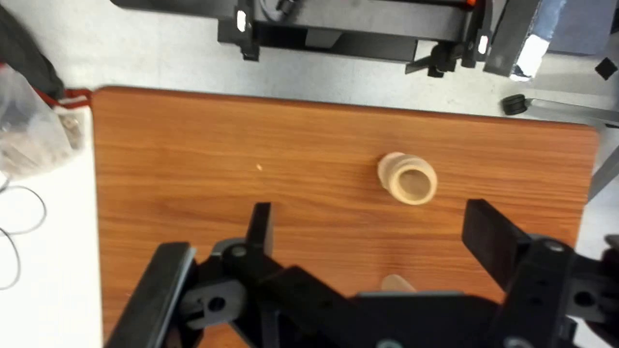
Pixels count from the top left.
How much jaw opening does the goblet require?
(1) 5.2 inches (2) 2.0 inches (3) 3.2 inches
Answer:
(2)
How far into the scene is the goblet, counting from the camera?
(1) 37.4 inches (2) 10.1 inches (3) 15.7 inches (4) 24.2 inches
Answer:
(3)
